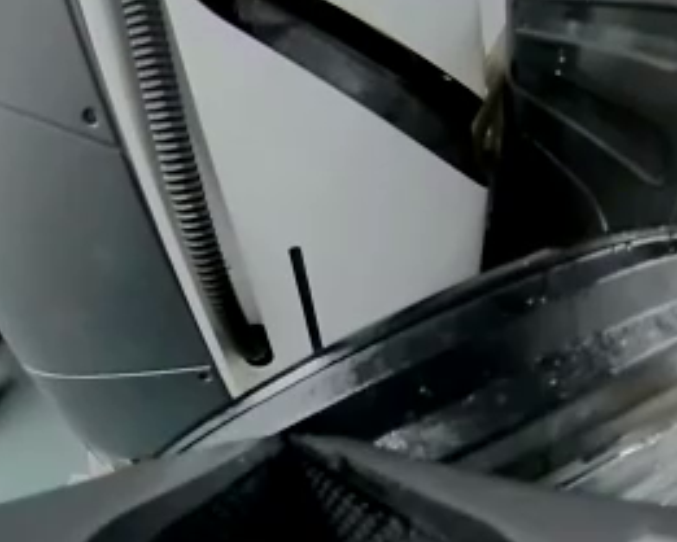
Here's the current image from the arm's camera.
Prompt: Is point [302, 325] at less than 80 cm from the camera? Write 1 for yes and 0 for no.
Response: 1

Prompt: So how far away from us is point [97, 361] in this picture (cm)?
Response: About 41 cm

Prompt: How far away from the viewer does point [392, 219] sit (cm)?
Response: About 37 cm

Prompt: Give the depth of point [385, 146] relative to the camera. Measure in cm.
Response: About 33 cm

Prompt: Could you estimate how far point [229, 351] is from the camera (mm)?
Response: About 410 mm

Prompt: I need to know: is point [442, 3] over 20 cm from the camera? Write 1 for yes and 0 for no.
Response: 1

